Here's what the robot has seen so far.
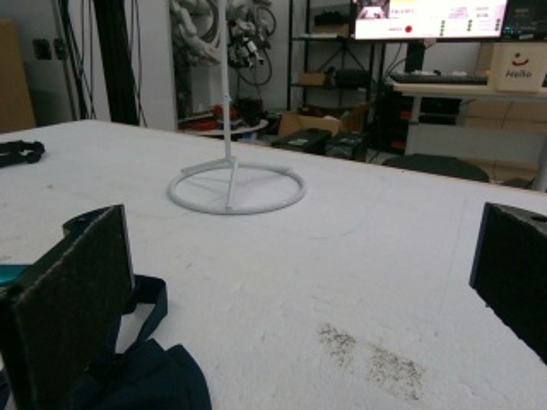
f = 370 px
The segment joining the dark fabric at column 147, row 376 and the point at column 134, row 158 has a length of 15 inches.
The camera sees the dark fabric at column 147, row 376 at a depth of 6 inches.
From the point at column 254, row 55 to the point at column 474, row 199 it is 114 inches.
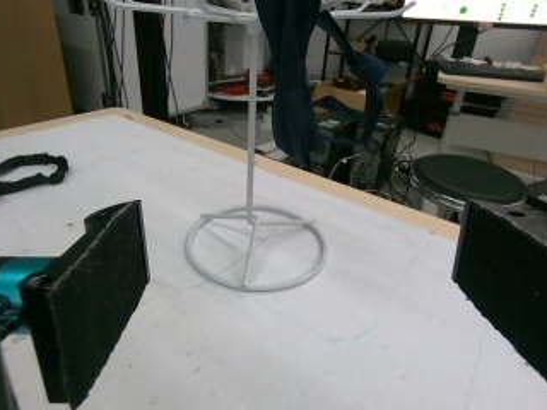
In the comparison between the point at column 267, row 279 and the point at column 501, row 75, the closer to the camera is the point at column 267, row 279.
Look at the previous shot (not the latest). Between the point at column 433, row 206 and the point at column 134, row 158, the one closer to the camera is the point at column 433, row 206.
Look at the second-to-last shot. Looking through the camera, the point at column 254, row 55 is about 117 inches away.
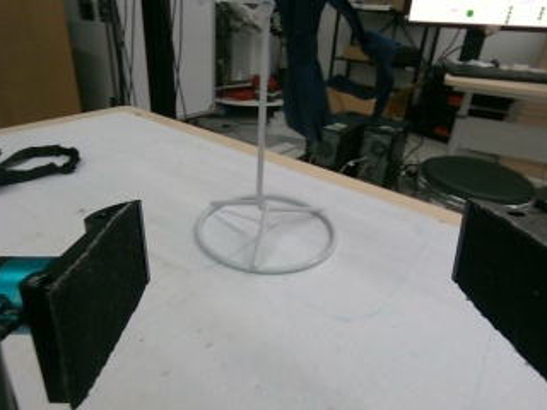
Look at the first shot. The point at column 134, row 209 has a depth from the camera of 13 inches.
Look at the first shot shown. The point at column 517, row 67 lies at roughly 47 inches from the camera.
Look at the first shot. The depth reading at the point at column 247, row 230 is 12 inches.
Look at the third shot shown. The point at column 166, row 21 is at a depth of 54 inches.
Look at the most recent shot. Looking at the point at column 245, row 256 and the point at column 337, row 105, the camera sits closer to the point at column 245, row 256.
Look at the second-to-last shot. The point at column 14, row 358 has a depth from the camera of 9 inches.
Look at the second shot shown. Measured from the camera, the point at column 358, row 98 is 98 inches away.
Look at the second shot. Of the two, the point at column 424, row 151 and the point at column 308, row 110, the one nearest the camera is the point at column 308, row 110.
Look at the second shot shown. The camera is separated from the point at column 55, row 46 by 72 inches.
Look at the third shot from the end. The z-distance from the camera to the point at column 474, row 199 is 14 inches.
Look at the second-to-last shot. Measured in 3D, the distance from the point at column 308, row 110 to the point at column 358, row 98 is 95 inches.
